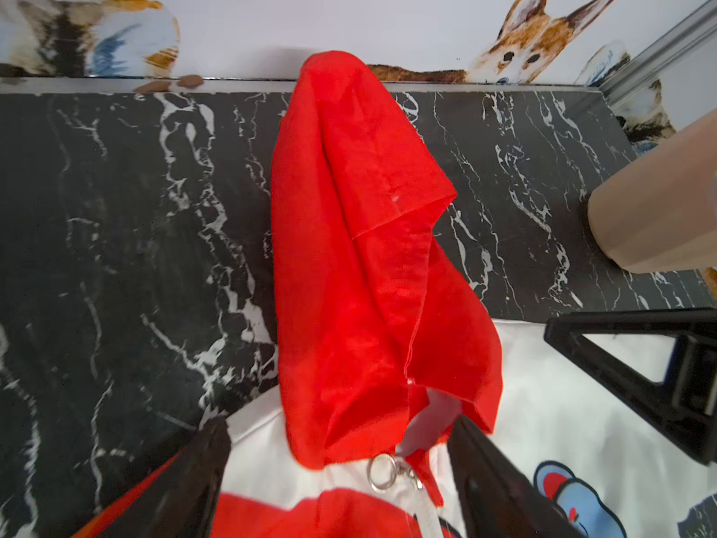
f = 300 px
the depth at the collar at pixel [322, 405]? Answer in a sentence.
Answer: The collar at pixel [322, 405] sits about 176 millimeters away.
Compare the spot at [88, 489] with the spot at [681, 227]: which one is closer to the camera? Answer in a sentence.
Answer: The spot at [88, 489] is closest.
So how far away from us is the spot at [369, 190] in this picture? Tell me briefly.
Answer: 203 millimeters or so.
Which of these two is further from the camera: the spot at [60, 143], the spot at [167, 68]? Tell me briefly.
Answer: The spot at [167, 68], I'd say.
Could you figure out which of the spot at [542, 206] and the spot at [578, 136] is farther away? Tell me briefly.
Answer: The spot at [578, 136], I'd say.
